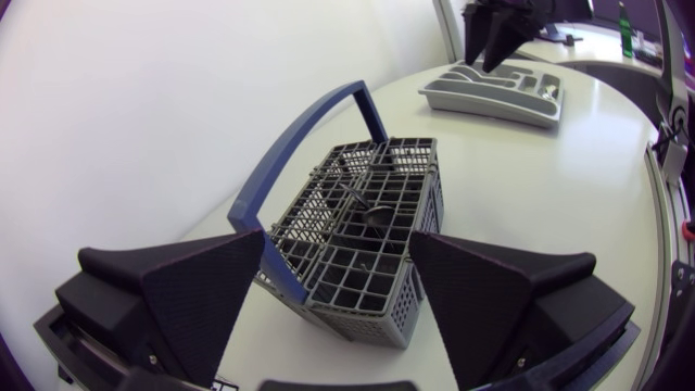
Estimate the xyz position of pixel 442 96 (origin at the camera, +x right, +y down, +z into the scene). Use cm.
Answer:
(25.0, -19.3, 52.5)

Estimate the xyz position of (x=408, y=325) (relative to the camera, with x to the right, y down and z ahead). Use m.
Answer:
(0.069, 0.142, 0.199)

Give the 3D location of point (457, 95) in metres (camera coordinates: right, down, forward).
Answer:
(0.272, -0.186, 0.488)

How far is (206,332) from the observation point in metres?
0.06

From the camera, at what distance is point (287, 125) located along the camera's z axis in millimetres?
717

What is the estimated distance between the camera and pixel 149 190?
491mm

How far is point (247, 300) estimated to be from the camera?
0.33 m

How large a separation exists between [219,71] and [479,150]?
62.9cm

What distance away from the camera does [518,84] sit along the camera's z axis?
44.8 centimetres

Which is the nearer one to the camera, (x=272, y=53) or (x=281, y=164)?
(x=281, y=164)

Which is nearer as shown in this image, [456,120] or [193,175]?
[456,120]

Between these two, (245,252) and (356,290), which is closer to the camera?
(245,252)

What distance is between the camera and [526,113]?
37.4 centimetres

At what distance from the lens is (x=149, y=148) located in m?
0.47

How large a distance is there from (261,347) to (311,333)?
0.07 meters

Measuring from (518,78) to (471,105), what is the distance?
201 mm

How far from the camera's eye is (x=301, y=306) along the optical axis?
16.8 centimetres

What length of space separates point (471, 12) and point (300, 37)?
1.814ft

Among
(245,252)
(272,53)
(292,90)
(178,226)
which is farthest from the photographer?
(292,90)

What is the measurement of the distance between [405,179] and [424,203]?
38 mm

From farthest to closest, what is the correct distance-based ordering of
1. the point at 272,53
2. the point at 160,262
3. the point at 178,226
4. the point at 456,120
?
1. the point at 272,53
2. the point at 178,226
3. the point at 456,120
4. the point at 160,262

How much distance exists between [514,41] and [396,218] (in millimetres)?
251

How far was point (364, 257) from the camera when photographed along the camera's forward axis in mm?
185
